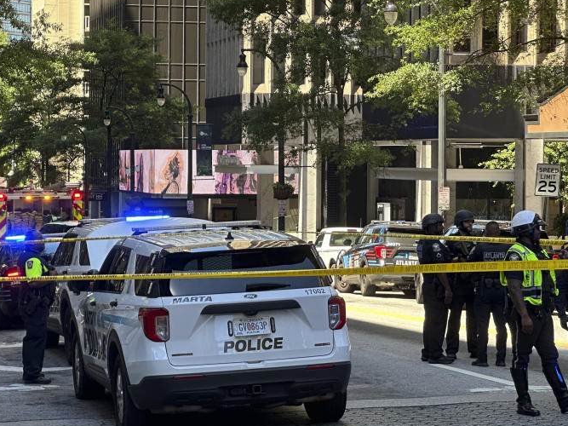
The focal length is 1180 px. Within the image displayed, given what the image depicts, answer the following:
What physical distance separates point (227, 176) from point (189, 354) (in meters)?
63.1

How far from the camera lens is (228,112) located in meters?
71.2

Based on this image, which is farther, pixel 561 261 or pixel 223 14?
pixel 223 14

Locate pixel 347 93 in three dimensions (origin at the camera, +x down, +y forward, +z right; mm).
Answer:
(-6001, 59235, 3203)

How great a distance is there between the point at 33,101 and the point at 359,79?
32765mm

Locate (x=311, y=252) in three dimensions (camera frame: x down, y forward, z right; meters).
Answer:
(0.33, 9.96, 0.23)

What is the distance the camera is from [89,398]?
12.2 meters

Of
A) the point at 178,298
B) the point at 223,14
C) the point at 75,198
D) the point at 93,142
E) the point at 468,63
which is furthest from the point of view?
the point at 93,142

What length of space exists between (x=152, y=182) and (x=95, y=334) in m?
60.8

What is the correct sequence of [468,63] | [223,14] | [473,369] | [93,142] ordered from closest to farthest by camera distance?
[473,369] < [468,63] < [223,14] < [93,142]

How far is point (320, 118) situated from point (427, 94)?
11.5m

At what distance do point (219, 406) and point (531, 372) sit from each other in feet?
18.6

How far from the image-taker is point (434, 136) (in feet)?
160

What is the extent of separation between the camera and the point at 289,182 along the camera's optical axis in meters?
64.2

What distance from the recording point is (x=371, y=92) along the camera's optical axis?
34627 mm

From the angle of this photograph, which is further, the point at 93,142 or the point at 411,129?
the point at 93,142

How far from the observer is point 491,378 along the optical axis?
1321 centimetres

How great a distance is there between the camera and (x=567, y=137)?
30.5 meters

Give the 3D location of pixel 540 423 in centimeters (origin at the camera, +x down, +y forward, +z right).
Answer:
(180, 1014, 220)

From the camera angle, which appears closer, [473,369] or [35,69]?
[473,369]

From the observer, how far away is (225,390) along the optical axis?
9.34 meters

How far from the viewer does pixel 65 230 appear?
2460 cm

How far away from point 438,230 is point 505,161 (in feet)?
125
